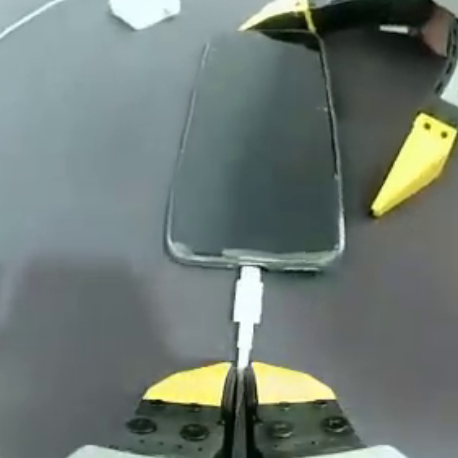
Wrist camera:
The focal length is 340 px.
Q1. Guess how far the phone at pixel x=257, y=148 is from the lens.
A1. The depth is 171 mm.

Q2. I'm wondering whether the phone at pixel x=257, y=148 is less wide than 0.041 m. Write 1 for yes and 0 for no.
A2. 0

